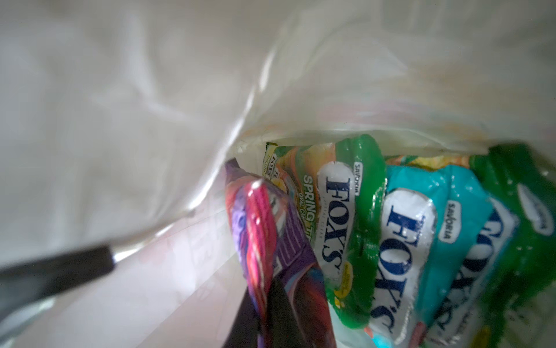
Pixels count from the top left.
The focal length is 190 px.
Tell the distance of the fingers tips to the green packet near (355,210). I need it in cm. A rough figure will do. 7
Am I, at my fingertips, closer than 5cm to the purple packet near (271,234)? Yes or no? yes
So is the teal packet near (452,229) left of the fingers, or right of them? right
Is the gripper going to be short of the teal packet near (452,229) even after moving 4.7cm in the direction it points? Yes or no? no
